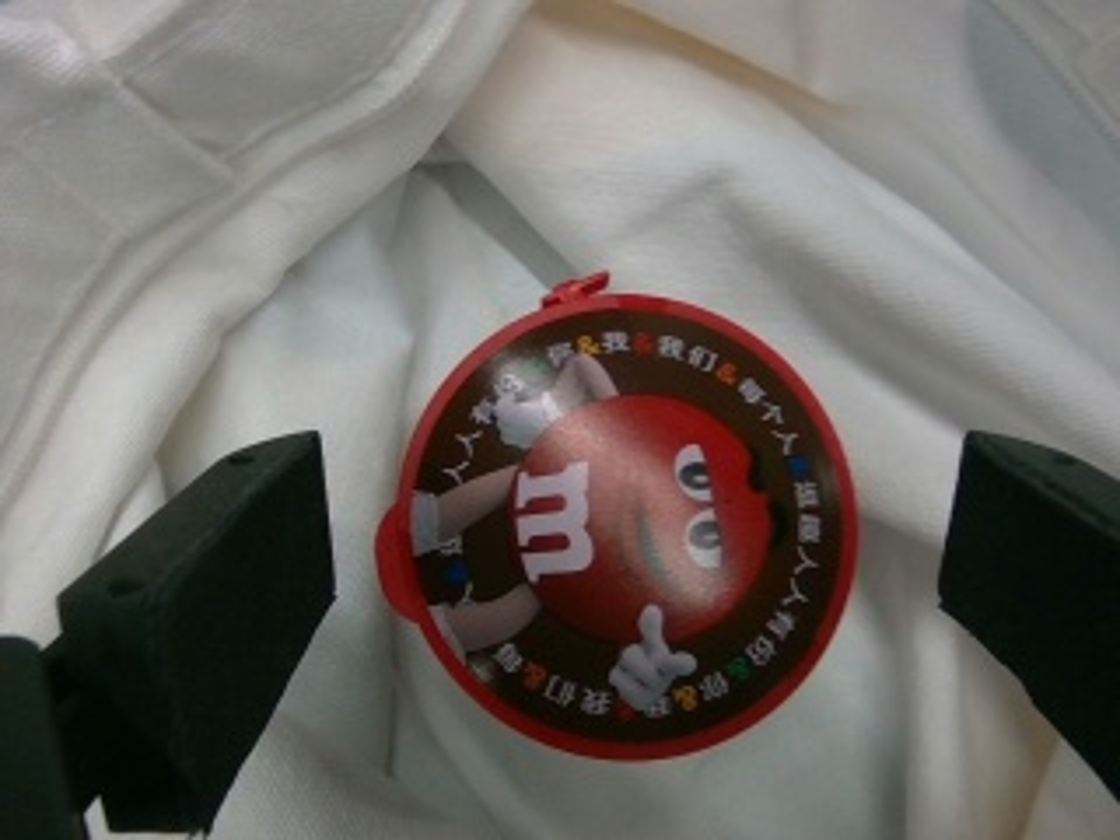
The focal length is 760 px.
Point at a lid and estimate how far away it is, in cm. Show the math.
Location: (617, 533)
Endpoints: (462, 363), (788, 690)
Size in the image = √((788 - 462)² + (690 - 363)²) = 462 px
Actual size ≈ 6.3 cm
Distance = focal length × actual size / size in the image = 760 × 6.3 / 462 = 10.4 cm
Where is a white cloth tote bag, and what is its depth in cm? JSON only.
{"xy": [978, 190], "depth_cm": 15.1}
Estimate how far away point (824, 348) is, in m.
0.150
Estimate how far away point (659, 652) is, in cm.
9.9
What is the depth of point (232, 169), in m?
0.133
